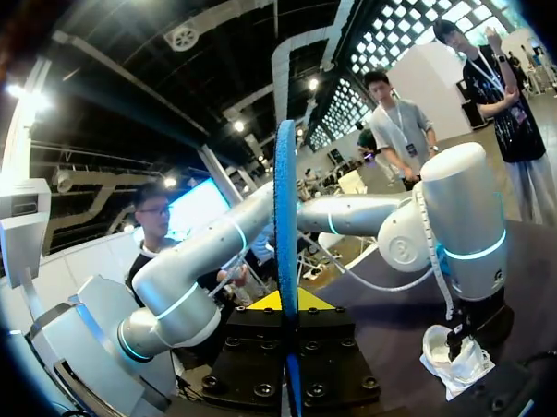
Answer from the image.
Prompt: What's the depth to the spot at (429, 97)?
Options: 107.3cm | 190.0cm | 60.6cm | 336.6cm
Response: 336.6cm

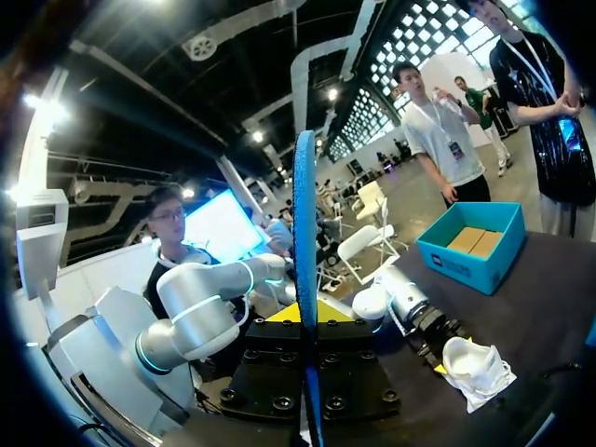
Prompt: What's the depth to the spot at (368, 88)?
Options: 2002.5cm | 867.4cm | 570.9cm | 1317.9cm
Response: 570.9cm

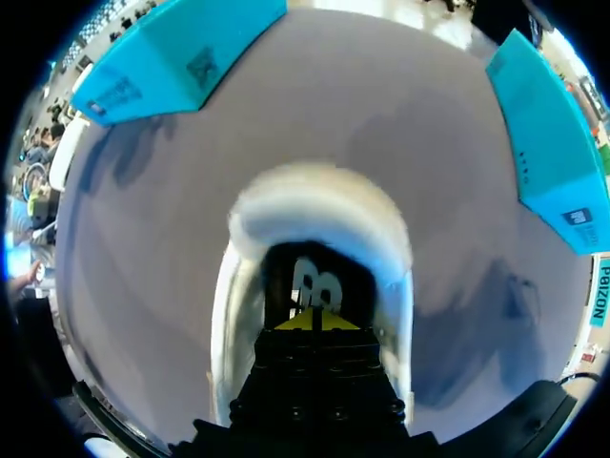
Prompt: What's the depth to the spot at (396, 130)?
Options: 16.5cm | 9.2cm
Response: 16.5cm

